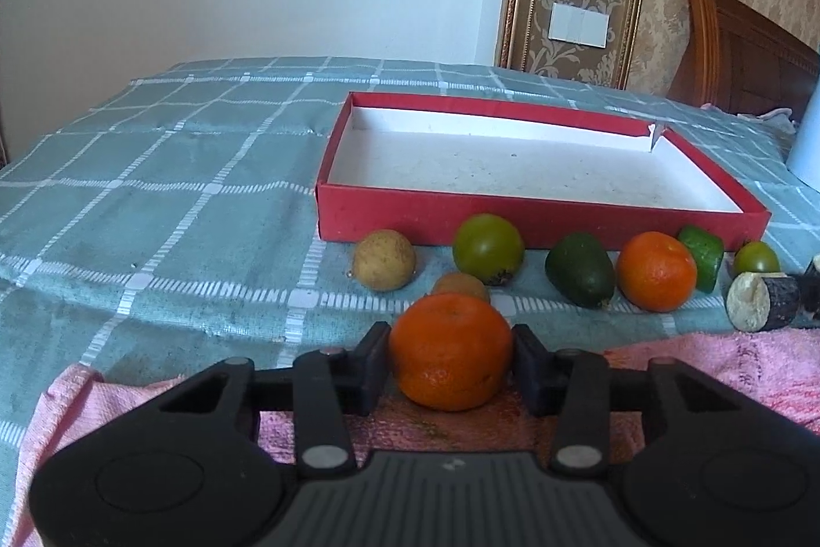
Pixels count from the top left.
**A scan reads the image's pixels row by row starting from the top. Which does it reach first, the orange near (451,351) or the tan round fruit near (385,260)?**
the tan round fruit

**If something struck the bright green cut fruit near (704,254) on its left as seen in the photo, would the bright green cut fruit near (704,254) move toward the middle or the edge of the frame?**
the edge

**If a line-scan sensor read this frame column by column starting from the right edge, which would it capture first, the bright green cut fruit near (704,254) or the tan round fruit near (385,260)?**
the bright green cut fruit

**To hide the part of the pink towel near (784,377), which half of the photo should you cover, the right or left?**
right

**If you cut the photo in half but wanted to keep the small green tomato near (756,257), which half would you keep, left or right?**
right

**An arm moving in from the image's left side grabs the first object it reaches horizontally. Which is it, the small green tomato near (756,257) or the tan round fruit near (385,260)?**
the tan round fruit

